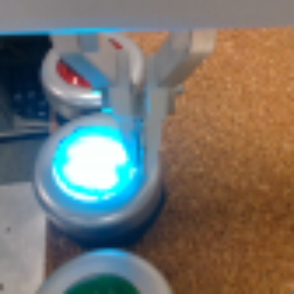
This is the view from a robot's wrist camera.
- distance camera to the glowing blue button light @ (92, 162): 18.1 centimetres
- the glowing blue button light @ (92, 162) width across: 3.7 centimetres
